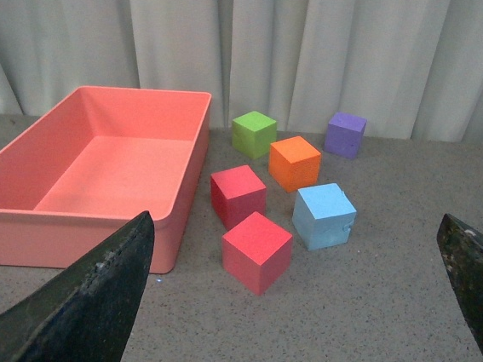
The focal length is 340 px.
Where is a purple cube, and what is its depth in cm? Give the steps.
Position in the image: (346, 128)
Endpoints: (338, 154), (349, 114)
Apparent span = √((349 - 338)² + (154 - 114)²) = 41 px
True span ≈ 8.1 cm
Depth = focal length · true span / apparent span = 340 · 8.1 / 41 = 67.2 cm
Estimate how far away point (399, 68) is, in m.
0.640
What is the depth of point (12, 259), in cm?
39.8
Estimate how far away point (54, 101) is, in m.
0.729
